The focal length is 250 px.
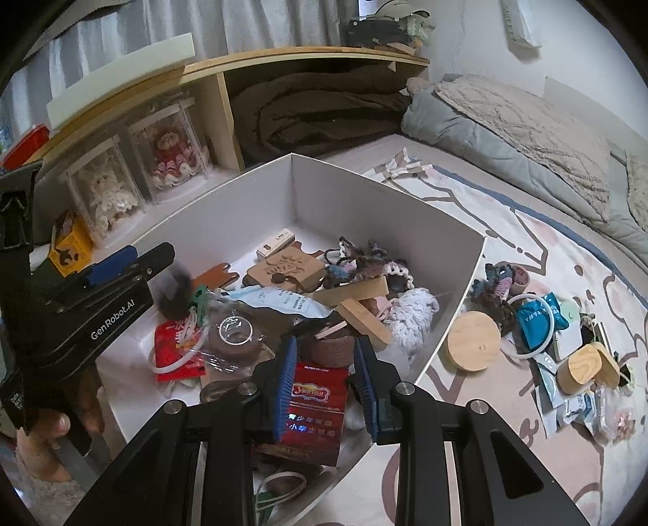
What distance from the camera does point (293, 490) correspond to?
0.13 m

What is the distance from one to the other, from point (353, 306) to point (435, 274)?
0.11 m

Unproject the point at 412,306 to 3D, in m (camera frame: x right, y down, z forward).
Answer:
(0.085, 0.027, 0.235)

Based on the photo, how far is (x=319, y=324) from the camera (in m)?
0.20

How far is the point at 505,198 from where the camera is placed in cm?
41.8

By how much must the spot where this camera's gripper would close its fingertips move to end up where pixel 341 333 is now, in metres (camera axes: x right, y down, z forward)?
(0.012, 0.008, 0.073)

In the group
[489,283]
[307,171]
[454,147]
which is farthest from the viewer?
[454,147]

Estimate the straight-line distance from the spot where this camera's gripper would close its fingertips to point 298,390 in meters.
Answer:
0.07

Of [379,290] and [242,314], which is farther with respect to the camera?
[379,290]

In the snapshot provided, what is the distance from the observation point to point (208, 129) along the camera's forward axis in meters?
0.48

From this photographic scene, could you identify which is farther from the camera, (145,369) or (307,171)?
(307,171)

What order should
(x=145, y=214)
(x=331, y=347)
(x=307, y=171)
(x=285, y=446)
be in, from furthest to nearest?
(x=145, y=214), (x=307, y=171), (x=331, y=347), (x=285, y=446)

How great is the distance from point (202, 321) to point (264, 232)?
16.5 centimetres

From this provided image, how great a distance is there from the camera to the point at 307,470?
138 mm

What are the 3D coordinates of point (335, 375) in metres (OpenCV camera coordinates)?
(0.007, 0.078, 0.192)

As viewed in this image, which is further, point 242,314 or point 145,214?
point 145,214

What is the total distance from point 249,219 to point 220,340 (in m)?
0.17

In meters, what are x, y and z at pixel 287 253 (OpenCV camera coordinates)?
(-0.048, -0.032, 0.308)

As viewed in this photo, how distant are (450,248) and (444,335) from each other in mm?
127

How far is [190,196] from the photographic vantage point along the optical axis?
47.5 cm

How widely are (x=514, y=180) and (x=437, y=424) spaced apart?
2.525 ft

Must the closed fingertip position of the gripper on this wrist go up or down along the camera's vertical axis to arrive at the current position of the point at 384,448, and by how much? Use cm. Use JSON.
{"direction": "down", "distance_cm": 11.6}

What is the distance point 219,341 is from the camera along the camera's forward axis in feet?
0.63

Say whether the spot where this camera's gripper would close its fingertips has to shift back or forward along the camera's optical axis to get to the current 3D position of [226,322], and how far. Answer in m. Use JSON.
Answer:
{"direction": "forward", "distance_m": 0.074}

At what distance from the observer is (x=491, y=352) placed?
0.22 m

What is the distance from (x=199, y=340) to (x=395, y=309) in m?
0.19

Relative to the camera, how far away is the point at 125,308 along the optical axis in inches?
4.00
